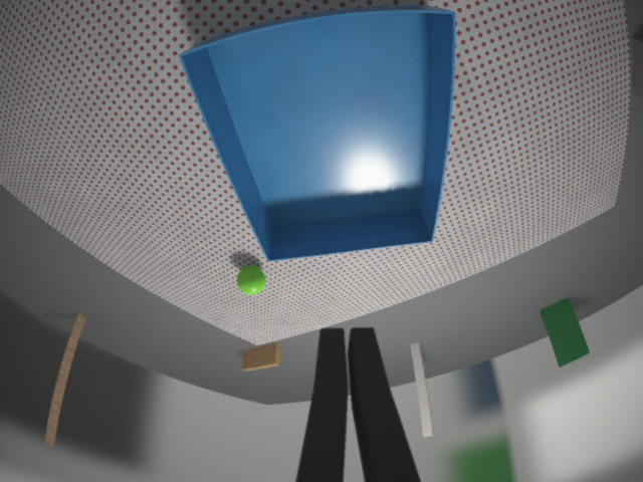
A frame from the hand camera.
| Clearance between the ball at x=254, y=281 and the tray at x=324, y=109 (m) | 0.096 |
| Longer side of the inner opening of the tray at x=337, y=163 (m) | 0.292 |
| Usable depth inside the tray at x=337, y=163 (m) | 0.067 |
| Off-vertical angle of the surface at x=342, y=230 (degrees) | 0 |
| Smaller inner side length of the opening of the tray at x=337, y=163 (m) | 0.234 |
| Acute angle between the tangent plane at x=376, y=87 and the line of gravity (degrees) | 90 |
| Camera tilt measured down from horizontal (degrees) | 41 |
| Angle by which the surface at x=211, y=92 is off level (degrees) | 90 |
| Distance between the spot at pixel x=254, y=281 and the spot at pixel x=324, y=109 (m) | 0.318 |
